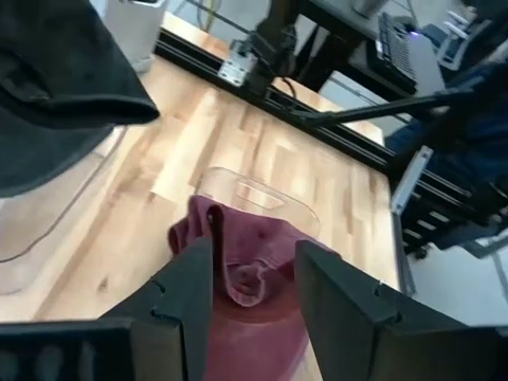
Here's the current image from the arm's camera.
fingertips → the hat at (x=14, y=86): 28 cm
